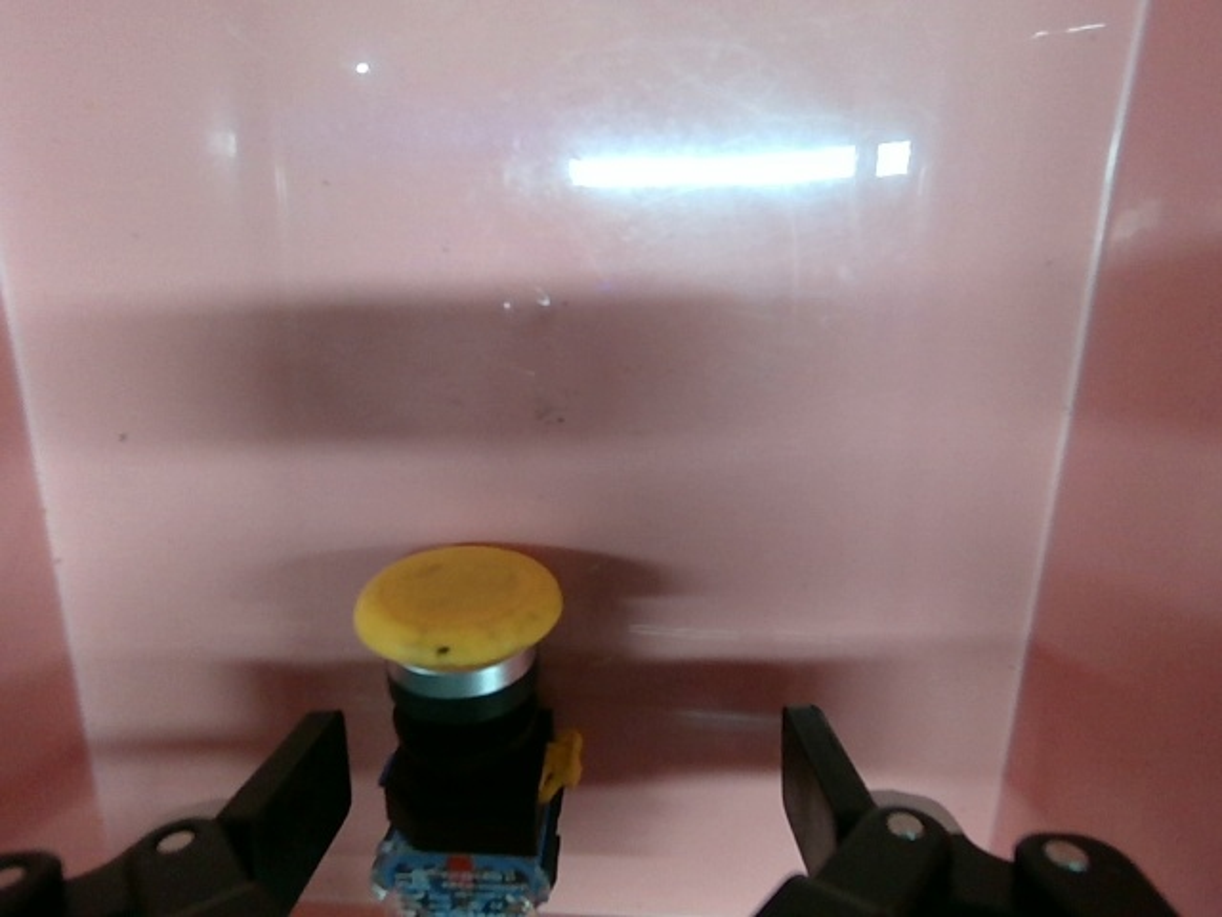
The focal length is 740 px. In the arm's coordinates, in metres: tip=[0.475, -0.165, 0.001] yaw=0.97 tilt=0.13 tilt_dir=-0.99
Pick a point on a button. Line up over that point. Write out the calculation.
Button: pixel (459, 736)
Going straight down, the gripper lands at: (567, 730)
Gap right in the picture ≈ -0.020 m
Gap up in the picture ≈ 0.011 m
Picture right, in the arm's axes = (cos(yaw), sin(yaw)) = (cos(0.97), sin(0.97)) = (0.565, 0.825)
Picture up, in the arm's axes = (-sin(yaw), cos(yaw)) = (-0.825, 0.565)
Move = gap right × picture right + gap up × picture up = -0.020 × (0.565, 0.825) + 0.011 × (-0.825, 0.565) = (-0.020, -0.010) m
Goal = tip + move = (0.475, -0.165) + (-0.020, -0.010) = (0.455, -0.175) m
Length of the move = √((-0.020)² + (-0.010)²) = 0.022 m
Lined up to begin with (within 0.02 m)? 0.022 ≥ 0.02, so no
